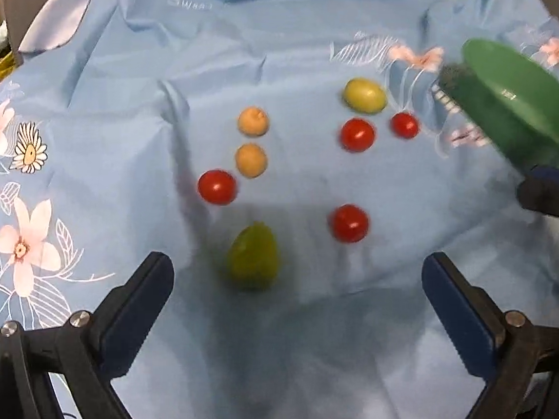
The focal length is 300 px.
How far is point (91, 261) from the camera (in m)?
0.175
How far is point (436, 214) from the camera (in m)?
0.235
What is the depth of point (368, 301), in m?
0.182
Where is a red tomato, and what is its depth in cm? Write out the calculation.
Pixel: (349, 223)
Edge pixels: (331, 231), (368, 215)
Size in the image = √((368 - 331)² + (231 - 215)²) = 40 px
Physical size ≈ 2.9 cm
Depth = focal length · physical size / size in the image = 300 · 2.9 / 40 = 21.8 cm
